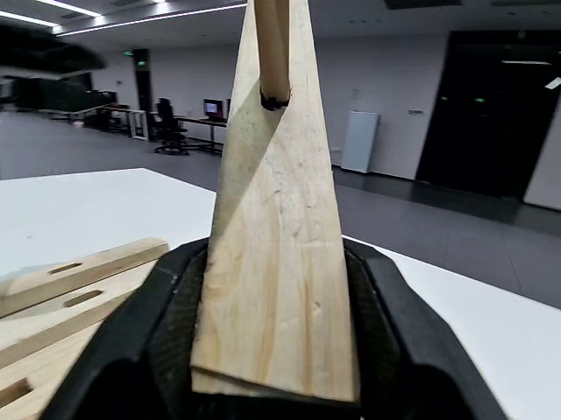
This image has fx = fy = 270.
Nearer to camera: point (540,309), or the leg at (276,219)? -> The leg at (276,219), I think.
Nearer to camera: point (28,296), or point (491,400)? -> Point (491,400), I think.
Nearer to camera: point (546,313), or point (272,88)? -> Point (272,88), I think.
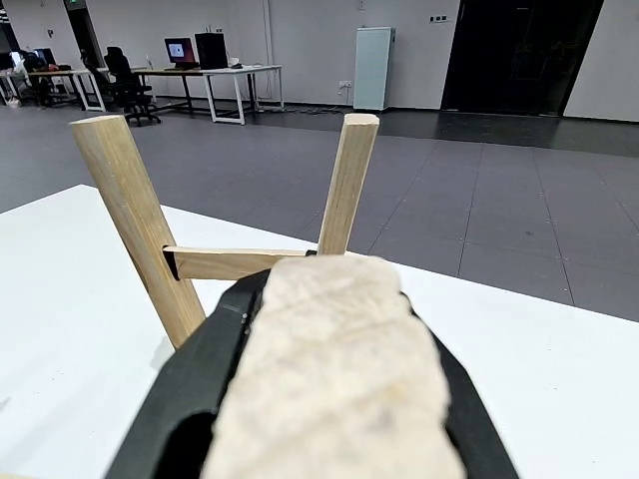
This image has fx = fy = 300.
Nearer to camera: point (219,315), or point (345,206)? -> Point (219,315), I think.
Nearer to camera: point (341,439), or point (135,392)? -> Point (341,439), I think.
